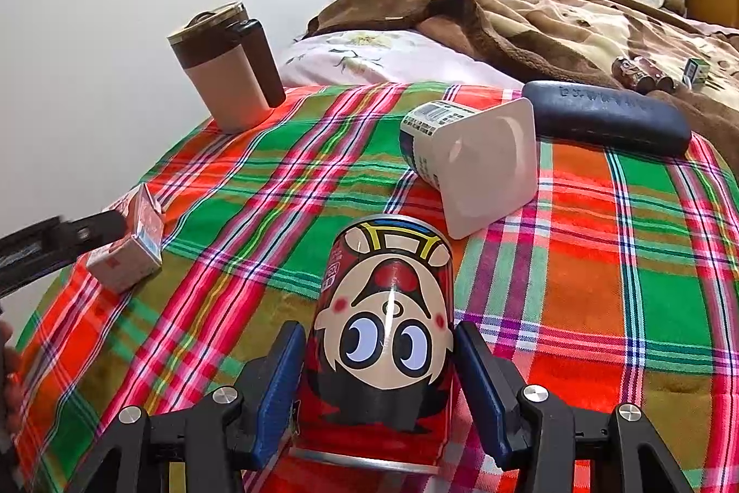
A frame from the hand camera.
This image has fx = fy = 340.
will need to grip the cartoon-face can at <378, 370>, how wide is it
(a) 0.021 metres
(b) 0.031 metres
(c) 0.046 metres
c

